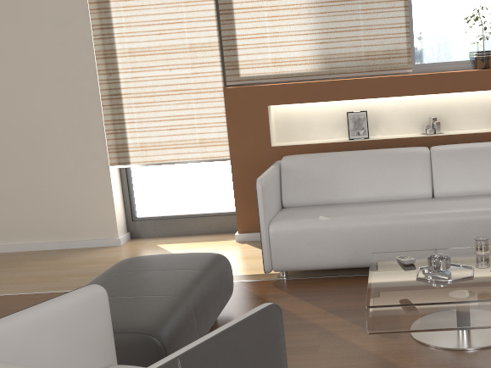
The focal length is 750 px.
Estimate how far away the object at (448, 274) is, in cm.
363.1
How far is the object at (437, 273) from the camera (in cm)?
357.8
